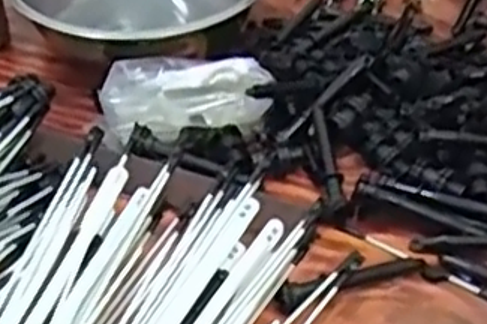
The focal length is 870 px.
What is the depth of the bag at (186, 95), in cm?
62.1
